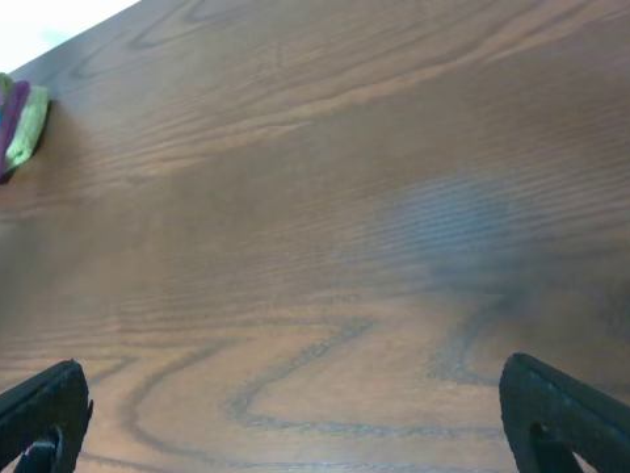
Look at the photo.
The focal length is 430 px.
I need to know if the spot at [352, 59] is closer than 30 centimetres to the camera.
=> no
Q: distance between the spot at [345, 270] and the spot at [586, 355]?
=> about 14.1 centimetres
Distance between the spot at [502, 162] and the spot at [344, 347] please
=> about 15.8 centimetres
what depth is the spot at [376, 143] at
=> about 33.1 centimetres
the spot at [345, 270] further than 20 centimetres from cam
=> yes
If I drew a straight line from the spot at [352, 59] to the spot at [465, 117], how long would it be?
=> about 12.4 centimetres
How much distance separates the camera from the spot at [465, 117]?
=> about 31.1 centimetres
